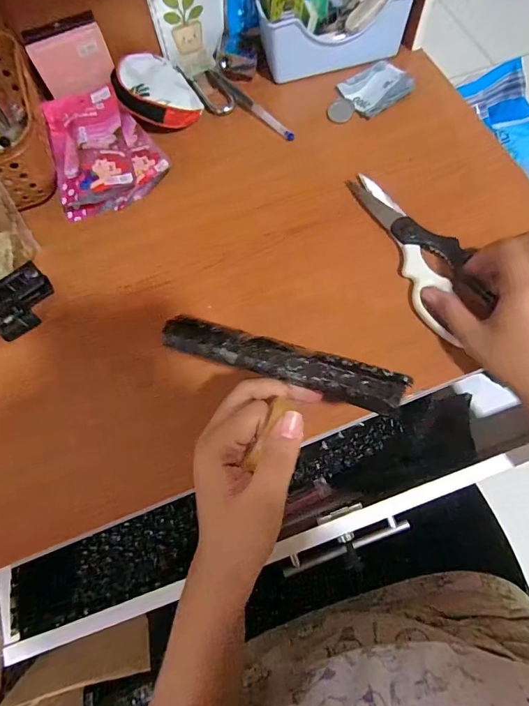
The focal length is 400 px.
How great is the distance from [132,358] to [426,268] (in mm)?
279

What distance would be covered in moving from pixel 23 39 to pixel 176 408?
0.398m

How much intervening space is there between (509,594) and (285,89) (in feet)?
1.899

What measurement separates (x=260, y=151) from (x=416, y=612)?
480 millimetres

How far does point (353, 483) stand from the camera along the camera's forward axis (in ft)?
1.345

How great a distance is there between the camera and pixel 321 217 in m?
0.394

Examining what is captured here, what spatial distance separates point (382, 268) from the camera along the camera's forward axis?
37.3 cm

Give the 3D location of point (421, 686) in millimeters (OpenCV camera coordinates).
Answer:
(95, 200, 246)

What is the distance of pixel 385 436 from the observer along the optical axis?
41.4 cm

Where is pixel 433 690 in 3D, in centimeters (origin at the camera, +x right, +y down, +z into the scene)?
(10.0, 19.9, 24.2)

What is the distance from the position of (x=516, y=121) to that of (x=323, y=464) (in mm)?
473

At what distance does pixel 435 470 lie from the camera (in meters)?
0.391

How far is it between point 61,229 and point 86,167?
0.068 meters

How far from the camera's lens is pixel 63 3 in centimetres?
38.9

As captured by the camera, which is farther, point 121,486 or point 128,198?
point 128,198

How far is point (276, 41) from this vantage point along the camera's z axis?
0.410m

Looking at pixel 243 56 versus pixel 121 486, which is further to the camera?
pixel 243 56

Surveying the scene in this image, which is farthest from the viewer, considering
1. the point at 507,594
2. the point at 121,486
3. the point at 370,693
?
the point at 507,594

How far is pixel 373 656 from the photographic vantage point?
0.292m

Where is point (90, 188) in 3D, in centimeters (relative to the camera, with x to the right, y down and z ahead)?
(-16.9, -16.0, 38.8)

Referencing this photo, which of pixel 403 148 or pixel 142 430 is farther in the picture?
pixel 403 148

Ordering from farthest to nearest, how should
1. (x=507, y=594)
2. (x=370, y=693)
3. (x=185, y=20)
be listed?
(x=185, y=20), (x=507, y=594), (x=370, y=693)

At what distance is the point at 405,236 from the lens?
373 millimetres
